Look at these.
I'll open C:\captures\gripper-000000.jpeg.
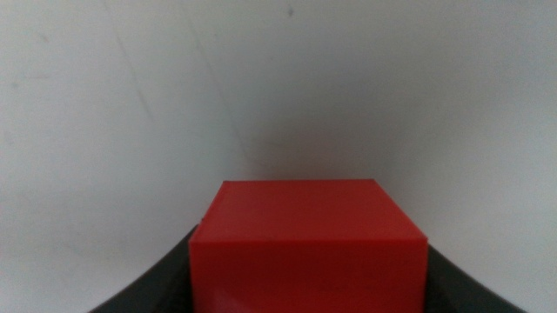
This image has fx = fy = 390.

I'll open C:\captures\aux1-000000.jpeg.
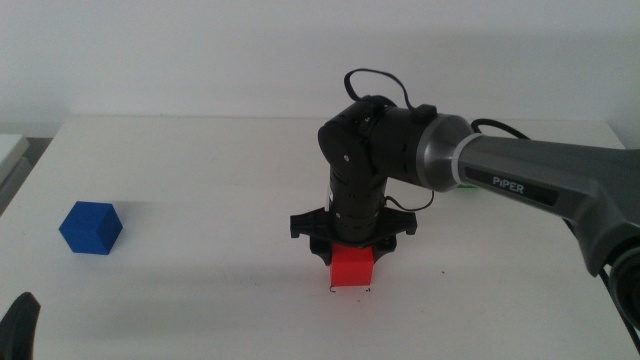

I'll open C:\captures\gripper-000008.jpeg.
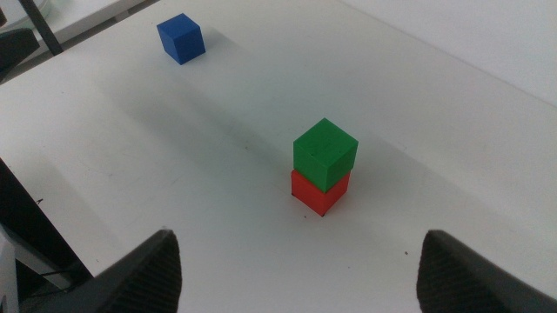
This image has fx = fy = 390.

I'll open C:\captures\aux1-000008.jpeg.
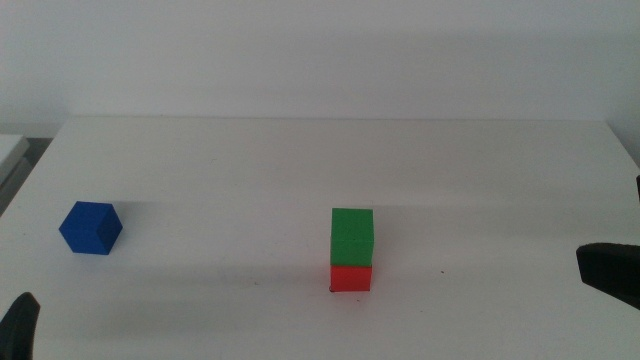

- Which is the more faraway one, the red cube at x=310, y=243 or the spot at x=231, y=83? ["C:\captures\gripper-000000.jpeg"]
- the spot at x=231, y=83
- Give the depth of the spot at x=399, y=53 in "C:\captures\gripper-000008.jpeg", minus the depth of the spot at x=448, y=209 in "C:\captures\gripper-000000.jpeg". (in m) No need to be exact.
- 0.51 m
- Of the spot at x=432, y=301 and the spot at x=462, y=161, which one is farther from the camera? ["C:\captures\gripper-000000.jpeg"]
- the spot at x=462, y=161
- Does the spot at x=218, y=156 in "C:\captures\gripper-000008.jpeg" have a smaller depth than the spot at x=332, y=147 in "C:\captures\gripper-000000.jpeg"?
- no
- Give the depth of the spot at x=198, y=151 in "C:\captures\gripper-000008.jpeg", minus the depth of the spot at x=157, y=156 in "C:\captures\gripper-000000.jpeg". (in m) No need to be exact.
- 0.41 m
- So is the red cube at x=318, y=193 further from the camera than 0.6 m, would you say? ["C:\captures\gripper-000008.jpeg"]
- no
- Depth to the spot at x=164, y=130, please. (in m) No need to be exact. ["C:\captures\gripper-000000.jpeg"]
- around 0.13 m
